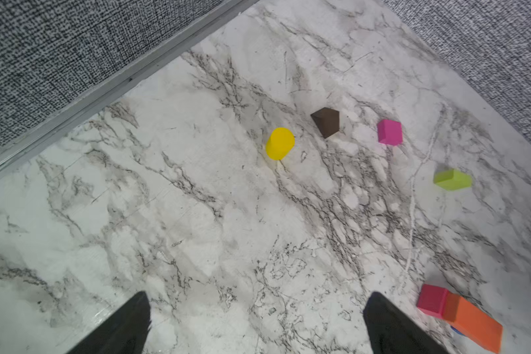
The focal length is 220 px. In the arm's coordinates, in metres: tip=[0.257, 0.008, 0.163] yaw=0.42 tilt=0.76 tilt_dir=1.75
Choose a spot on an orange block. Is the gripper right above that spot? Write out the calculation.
Orange block: at (476, 325)
Spot straight below the gripper: (222, 268)
Gap right in the picture ≈ 0.272 m
Gap up in the picture ≈ -0.058 m
Picture right, in the arm's axes = (cos(yaw), sin(yaw)) = (cos(0.42), sin(0.42)) = (0.913, 0.408)
Picture up, in the arm's axes = (-sin(yaw), cos(yaw)) = (-0.408, 0.913)
Move = gap right × picture right + gap up × picture up = 0.272 × (0.913, 0.408) + (-0.058) × (-0.408, 0.913) = (0.272, 0.058) m
New position = tip + move = (0.257, 0.008) + (0.272, 0.058) = (0.529, 0.066) m
Distance to move = √(0.272² + 0.058²) = 0.278 m
Lined up (within 0.02 m)? 0.278 ≥ 0.02, so no
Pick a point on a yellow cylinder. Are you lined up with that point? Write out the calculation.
Yellow cylinder: at (279, 144)
Spot straight below the gripper: (222, 268)
Gap right in the picture ≈ 0.060 m
Gap up in the picture ≈ 0.130 m
Picture right, in the arm's axes = (cos(yaw), sin(yaw)) = (cos(0.42), sin(0.42)) = (0.913, 0.408)
Picture up, in the arm's axes = (-sin(yaw), cos(yaw)) = (-0.408, 0.913)
Move = gap right × picture right + gap up × picture up = 0.060 × (0.913, 0.408) + 0.130 × (-0.408, 0.913) = (0.002, 0.143) m
New position = tip + move = (0.257, 0.008) + (0.002, 0.143) = (0.259, 0.151) m
Distance to move = √(0.002² + 0.143²) = 0.143 m
Lined up (within 0.02 m)? 0.143 ≥ 0.02, so no
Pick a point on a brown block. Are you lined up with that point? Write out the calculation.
Brown block: at (326, 118)
Spot straight below the gripper: (222, 268)
Gap right in the picture ≈ 0.131 m
Gap up in the picture ≈ 0.177 m
Picture right, in the arm's axes = (cos(yaw), sin(yaw)) = (cos(0.42), sin(0.42)) = (0.913, 0.408)
Picture up, in the arm's axes = (-sin(yaw), cos(yaw)) = (-0.408, 0.913)
Move = gap right × picture right + gap up × picture up = 0.131 × (0.913, 0.408) + 0.177 × (-0.408, 0.913) = (0.047, 0.215) m
New position = tip + move = (0.257, 0.008) + (0.047, 0.215) = (0.304, 0.223) m
Distance to move = √(0.047² + 0.215²) = 0.220 m
Lined up (within 0.02 m)? 0.220 ≥ 0.02, so no
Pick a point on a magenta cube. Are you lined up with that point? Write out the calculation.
Magenta cube: at (390, 127)
Spot straight below the gripper: (222, 268)
Gap right in the picture ≈ 0.235 m
Gap up in the picture ≈ 0.175 m
Picture right, in the arm's axes = (cos(yaw), sin(yaw)) = (cos(0.42), sin(0.42)) = (0.913, 0.408)
Picture up, in the arm's axes = (-sin(yaw), cos(yaw)) = (-0.408, 0.913)
Move = gap right × picture right + gap up × picture up = 0.235 × (0.913, 0.408) + 0.175 × (-0.408, 0.913) = (0.143, 0.256) m
New position = tip + move = (0.257, 0.008) + (0.143, 0.256) = (0.400, 0.264) m
Distance to move = √(0.143² + 0.256²) = 0.293 m
Lined up (within 0.02 m)? 0.293 ≥ 0.02, so no
